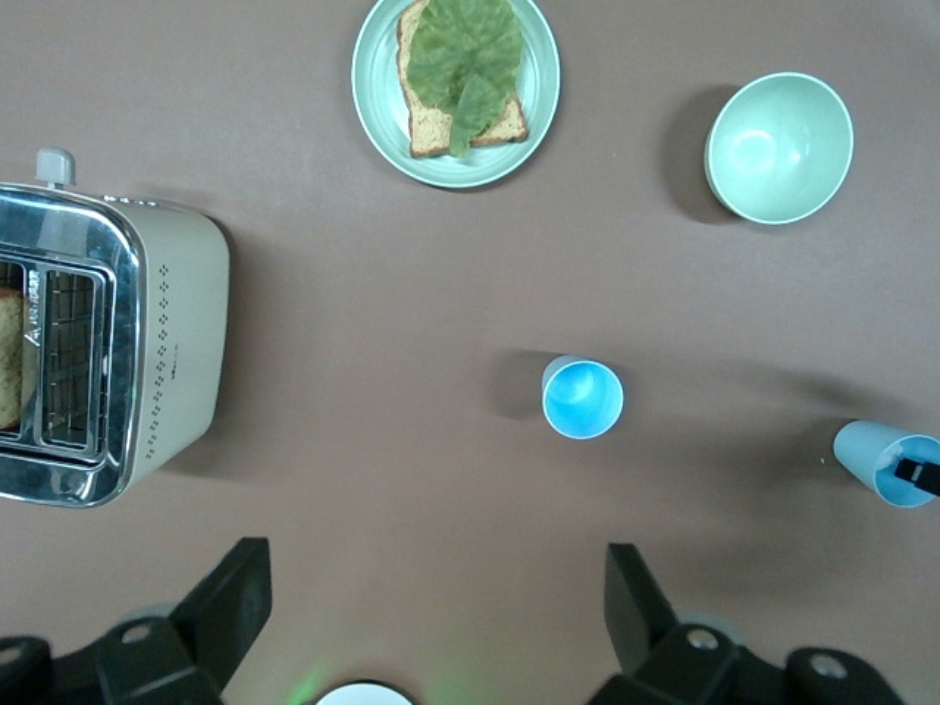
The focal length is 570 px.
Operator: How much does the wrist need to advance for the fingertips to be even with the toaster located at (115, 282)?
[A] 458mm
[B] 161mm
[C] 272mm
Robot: [C]
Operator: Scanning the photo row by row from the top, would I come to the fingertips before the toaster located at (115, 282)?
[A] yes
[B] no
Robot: [B]
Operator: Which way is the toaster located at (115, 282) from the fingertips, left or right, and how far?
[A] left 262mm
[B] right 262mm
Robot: [A]
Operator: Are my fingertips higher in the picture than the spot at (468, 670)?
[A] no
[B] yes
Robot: [B]
